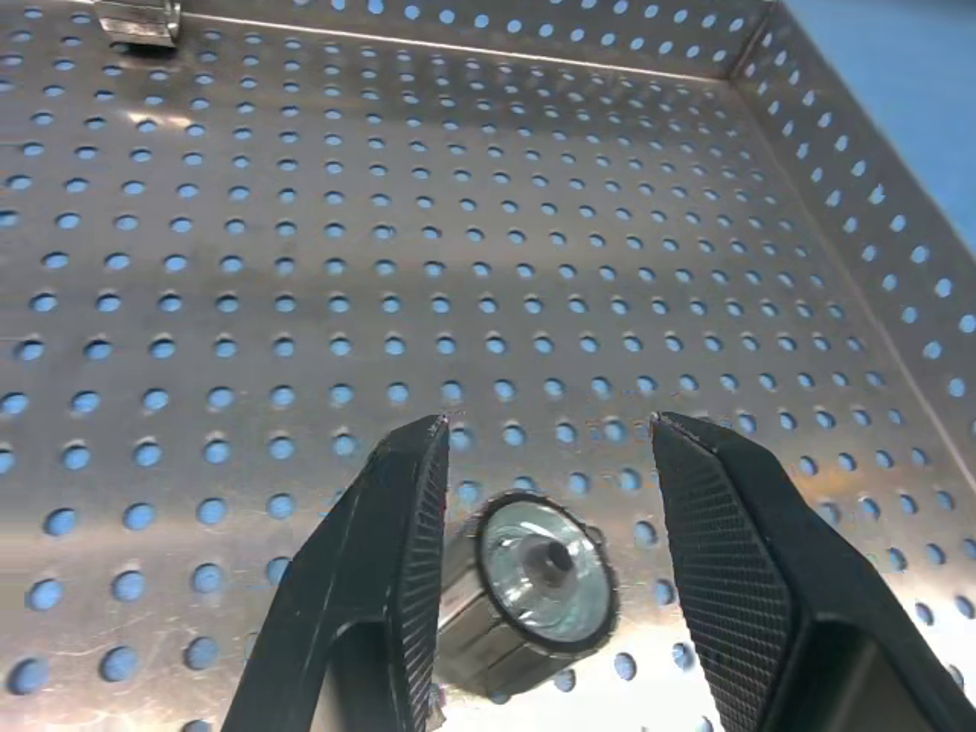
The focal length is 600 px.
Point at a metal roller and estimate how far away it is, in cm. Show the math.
Position in the image: (529, 603)
Endpoints: (522, 691), (537, 496)
Apparent size = √((537 − 522)² + (691 − 496)²) = 196 px
Physical size ≈ 4.0 cm
Depth = focal length × physical size ÷ apparent size = 600 × 4.0 ÷ 196 = 12.2 cm
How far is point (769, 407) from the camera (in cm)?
20.4
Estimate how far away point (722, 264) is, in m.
0.239
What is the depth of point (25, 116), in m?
0.196
